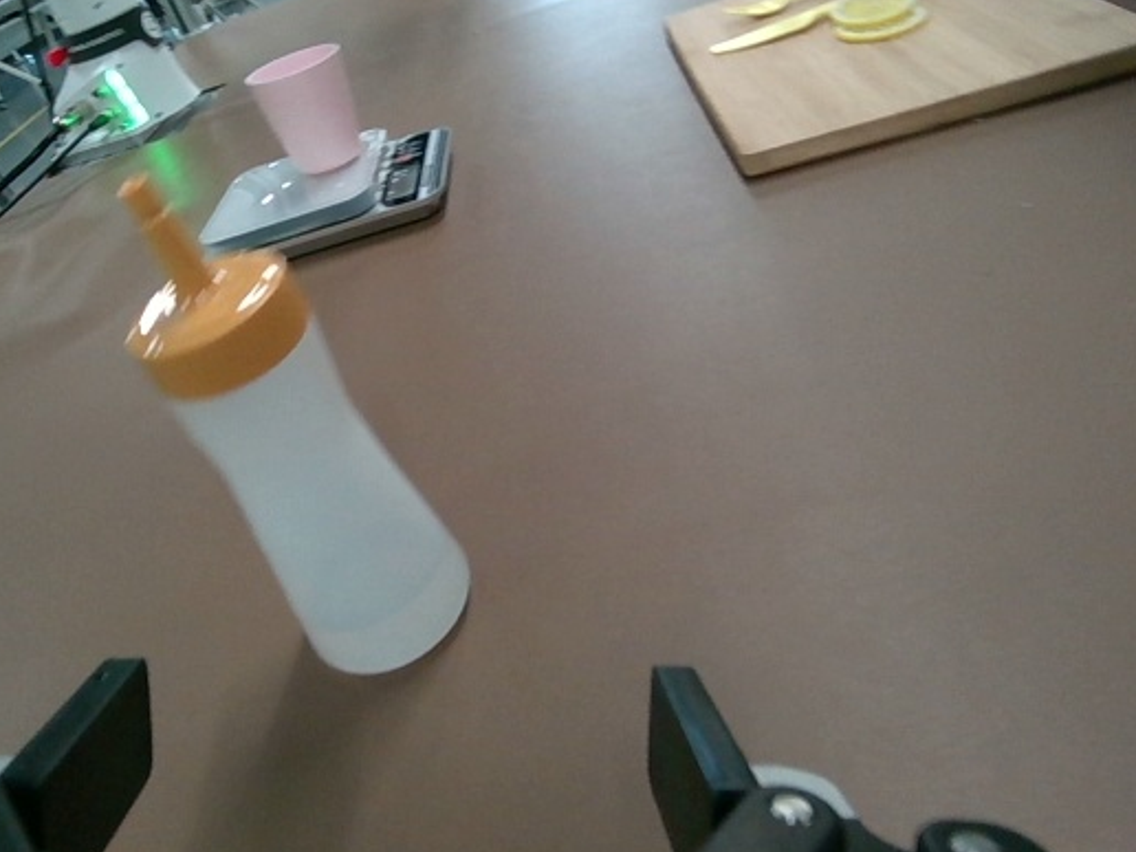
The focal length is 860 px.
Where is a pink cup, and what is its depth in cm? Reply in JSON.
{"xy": [304, 100], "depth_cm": 64.5}
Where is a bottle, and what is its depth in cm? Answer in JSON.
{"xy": [296, 489], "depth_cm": 27.6}
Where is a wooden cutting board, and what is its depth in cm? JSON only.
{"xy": [954, 69], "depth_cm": 52.6}
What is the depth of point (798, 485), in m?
0.33
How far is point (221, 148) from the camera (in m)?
0.99
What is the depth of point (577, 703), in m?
0.29
